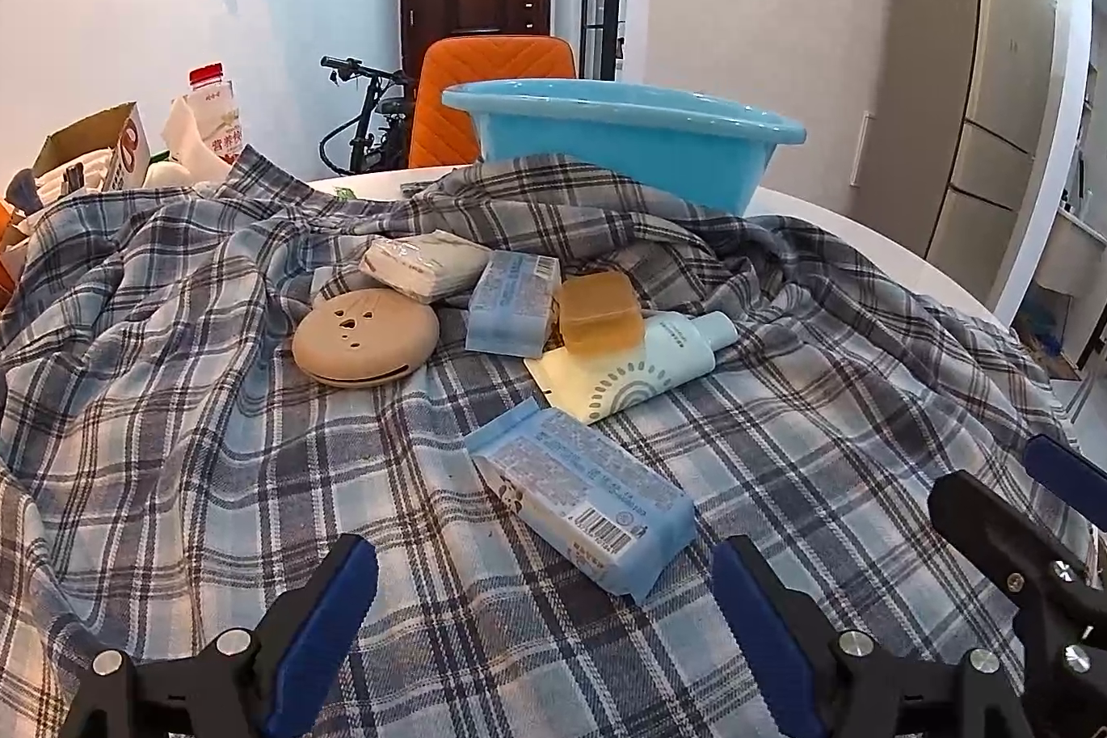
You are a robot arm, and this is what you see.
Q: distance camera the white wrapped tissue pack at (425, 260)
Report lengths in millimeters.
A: 261
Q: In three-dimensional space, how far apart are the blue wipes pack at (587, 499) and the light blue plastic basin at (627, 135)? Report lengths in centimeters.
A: 22.1
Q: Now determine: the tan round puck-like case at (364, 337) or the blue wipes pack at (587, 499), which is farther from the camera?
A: tan round puck-like case
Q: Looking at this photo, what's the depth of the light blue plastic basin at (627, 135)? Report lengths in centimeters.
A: 26.7
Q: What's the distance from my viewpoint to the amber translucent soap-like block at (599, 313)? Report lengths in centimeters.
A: 23.6
